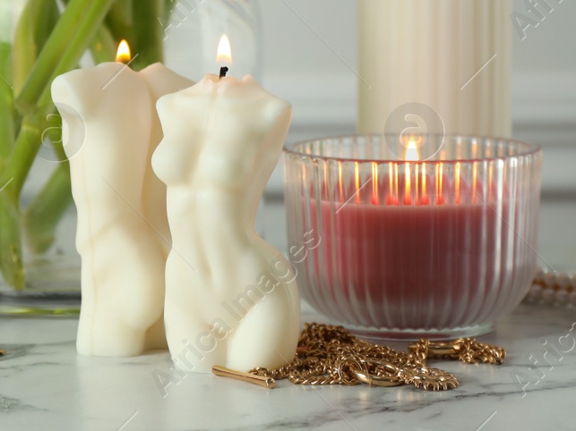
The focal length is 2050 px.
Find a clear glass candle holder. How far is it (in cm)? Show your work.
Location: (414, 231)
Edge pixels: (288, 225), (537, 234)
Size in pixels = sqrt((537 - 288)**2 + (234 - 225)**2) = 249 px
Real size ~ 8.9 cm
Depth = focal length * real size / size in pixels = 2050 * 8.9 / 249 = 73.3 cm
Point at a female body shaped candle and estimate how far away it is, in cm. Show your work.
Location: (220, 228)
Edge pixels: (214, 77), (232, 366)
Size in pixels = sqrt((232 - 214)**2 + (366 - 77)**2) = 290 px
Real size ~ 9.9 cm
Depth = focal length * real size / size in pixels = 2050 * 9.9 / 290 = 70.0 cm
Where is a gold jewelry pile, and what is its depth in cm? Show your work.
Location: (371, 363)
Edge pixels: (219, 371), (502, 357)
Size in pixels = sqrt((502 - 219)**2 + (371 - 357)**2) = 283 px
Real size ~ 9.8 cm
Depth = focal length * real size / size in pixels = 2050 * 9.8 / 283 = 71.0 cm
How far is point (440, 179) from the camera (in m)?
0.724
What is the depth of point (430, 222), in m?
0.722
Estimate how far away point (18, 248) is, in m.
0.776
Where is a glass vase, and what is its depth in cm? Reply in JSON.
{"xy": [58, 9], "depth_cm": 77.7}
